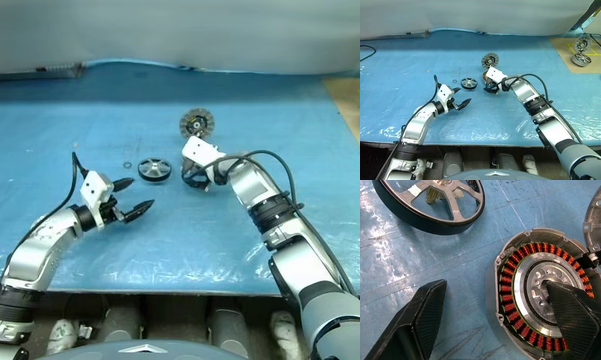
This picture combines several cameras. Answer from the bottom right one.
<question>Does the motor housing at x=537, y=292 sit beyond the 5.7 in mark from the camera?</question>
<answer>no</answer>
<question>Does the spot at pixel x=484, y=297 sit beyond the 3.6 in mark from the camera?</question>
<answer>yes</answer>
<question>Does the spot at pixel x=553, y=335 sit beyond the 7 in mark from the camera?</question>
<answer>no</answer>
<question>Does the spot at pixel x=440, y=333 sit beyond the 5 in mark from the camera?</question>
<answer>no</answer>
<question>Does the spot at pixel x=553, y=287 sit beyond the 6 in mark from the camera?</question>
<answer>no</answer>
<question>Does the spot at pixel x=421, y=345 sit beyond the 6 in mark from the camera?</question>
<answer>no</answer>
